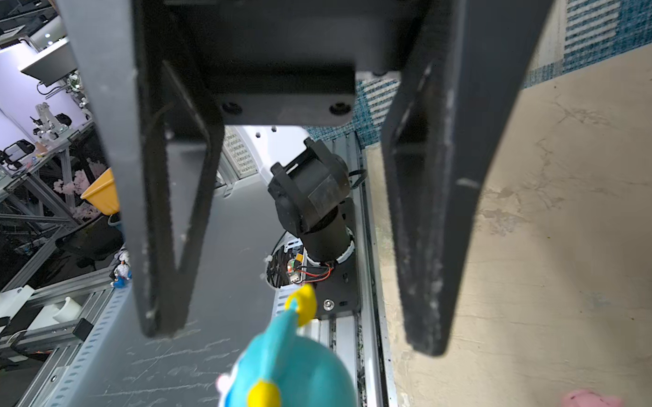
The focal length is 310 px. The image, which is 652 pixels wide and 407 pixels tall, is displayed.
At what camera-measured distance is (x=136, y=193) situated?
0.215 feet

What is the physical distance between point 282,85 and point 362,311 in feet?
0.987

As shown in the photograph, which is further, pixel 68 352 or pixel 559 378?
pixel 68 352

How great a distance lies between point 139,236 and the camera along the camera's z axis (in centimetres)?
6.7

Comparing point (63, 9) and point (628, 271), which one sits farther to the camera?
point (628, 271)

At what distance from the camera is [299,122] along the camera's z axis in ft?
0.413

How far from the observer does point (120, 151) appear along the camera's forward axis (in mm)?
64

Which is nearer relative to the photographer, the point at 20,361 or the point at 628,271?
the point at 628,271

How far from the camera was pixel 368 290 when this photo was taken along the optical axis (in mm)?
379

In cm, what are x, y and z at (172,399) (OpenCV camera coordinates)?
(-18.8, 22.5, 35.3)

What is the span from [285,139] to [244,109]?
24.0 cm

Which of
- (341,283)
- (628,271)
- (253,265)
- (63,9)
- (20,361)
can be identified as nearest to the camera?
(63,9)

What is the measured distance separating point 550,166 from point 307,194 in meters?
0.301

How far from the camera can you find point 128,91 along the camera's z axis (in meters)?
0.063

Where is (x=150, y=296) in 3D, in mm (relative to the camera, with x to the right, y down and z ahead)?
(-41, 20, 68)

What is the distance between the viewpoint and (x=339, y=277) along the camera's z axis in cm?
40.3

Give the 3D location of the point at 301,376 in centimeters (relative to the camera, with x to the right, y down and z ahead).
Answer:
(-0.5, 2.9, 5.5)

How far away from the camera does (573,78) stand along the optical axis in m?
0.538

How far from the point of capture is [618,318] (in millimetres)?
277

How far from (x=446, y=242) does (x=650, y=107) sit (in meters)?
0.524

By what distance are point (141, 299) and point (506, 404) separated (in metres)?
0.290

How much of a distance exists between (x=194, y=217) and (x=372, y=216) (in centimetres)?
39.4

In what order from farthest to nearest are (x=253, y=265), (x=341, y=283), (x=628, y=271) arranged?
(x=253, y=265), (x=341, y=283), (x=628, y=271)
